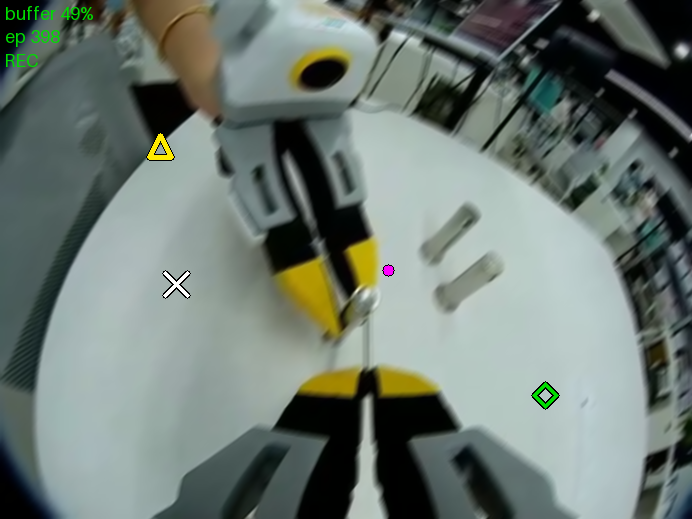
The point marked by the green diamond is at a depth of 7.5 inches.
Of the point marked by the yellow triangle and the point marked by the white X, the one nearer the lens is the point marked by the white X.
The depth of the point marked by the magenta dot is 8.5 inches.
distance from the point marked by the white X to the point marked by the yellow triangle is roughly 6.7 inches
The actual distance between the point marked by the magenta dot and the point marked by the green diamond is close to 9.0 inches.
